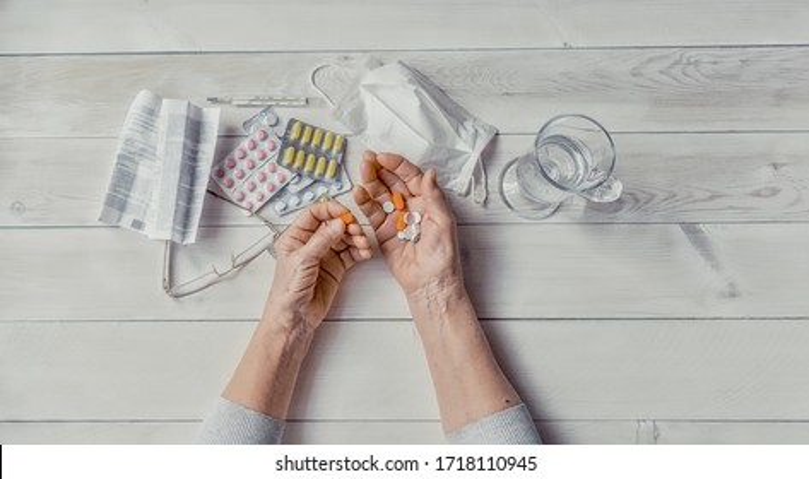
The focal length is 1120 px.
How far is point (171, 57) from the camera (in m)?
1.311
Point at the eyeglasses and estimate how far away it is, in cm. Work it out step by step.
Pixel: (214, 271)
Edge pixels: (163, 288), (283, 231)
Size in pixels = √((283 - 163)² + (288 - 231)²) = 133 px
Actual size ≈ 15.1 cm
Distance = focal length · actual size / size in pixels = 1120 · 15.1 / 133 = 127.2 cm
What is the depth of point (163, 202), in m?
1.254
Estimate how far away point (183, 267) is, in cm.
128.2
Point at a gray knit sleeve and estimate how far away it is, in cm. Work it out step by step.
Pixel: (500, 430)
Edge pixels: (447, 437), (534, 425)
Size in pixels = √((534 - 447)² + (437 - 425)²) = 88 px
Actual size ≈ 9.7 cm
Distance = focal length · actual size / size in pixels = 1120 · 9.7 / 88 = 123.5 cm
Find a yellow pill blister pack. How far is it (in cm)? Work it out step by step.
Pixel: (312, 151)
Edge pixels: (284, 136), (341, 168)
Size in pixels = √((341 - 284)² + (168 - 136)²) = 65 px
Actual size ≈ 7.4 cm
Distance = focal length · actual size / size in pixels = 1120 · 7.4 / 65 = 127.5 cm
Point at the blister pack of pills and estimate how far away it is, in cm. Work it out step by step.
Pixel: (253, 166)
Edge pixels: (240, 206), (272, 113)
Size in pixels = √((272 - 240)² + (206 - 113)²) = 98 px
Actual size ≈ 11.2 cm
Distance = focal length · actual size / size in pixels = 1120 · 11.2 / 98 = 128.0 cm
